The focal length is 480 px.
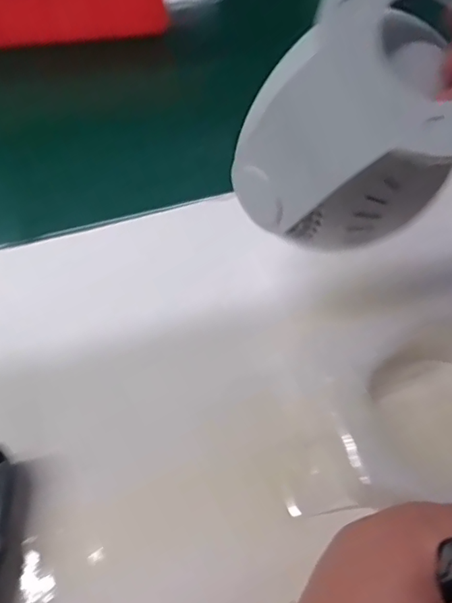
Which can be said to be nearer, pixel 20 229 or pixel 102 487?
pixel 102 487

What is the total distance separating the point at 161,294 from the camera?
0.376 metres

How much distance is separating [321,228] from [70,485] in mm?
213

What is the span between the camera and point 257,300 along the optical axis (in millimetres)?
379

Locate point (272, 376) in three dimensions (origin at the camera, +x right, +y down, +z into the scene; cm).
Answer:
(3.1, 5.3, 33.5)

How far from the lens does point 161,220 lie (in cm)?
40.2

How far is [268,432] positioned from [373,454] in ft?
0.223

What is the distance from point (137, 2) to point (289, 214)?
0.440 meters

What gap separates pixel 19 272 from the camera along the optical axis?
0.362m

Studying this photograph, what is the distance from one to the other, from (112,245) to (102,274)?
0.027m

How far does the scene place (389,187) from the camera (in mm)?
246

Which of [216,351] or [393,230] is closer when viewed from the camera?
[393,230]

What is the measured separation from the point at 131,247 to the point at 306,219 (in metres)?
0.175

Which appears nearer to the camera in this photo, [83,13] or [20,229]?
[83,13]

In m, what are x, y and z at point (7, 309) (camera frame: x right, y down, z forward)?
(-0.164, 0.007, 0.345)

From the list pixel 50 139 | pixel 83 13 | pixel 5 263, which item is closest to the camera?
pixel 5 263

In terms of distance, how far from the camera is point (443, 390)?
1.074 ft

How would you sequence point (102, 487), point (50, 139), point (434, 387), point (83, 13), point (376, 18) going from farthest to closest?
point (50, 139) > point (83, 13) > point (434, 387) > point (102, 487) > point (376, 18)

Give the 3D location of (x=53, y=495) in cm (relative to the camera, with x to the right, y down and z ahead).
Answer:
(-10.7, 12.1, 27.6)

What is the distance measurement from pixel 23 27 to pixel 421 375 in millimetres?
555

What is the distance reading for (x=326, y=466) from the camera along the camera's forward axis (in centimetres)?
28.6

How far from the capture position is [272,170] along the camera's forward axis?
24.9cm

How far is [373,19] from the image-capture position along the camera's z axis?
0.688 ft
